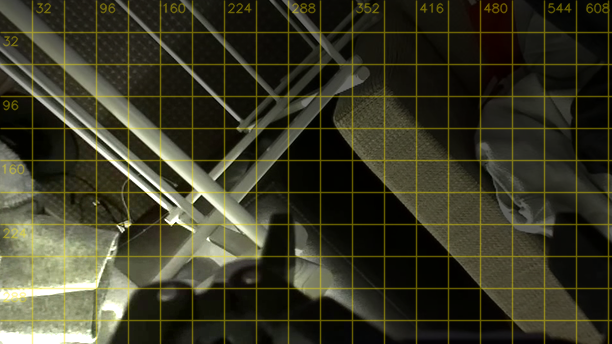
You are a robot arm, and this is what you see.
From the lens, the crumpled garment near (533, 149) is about 0.585 m away.
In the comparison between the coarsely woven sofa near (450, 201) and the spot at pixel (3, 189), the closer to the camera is the spot at pixel (3, 189).
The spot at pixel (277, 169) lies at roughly 0.693 m from the camera.
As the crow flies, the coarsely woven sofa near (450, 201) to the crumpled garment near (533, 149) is 0.124 m.
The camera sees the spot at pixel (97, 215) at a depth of 1.603 m.
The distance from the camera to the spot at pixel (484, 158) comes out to 0.606 m.
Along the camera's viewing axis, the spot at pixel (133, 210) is 1.576 m out.
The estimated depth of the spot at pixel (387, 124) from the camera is 0.584 m.
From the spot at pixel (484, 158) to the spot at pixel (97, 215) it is 1.363 m.
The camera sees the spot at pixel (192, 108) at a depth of 1.374 m.
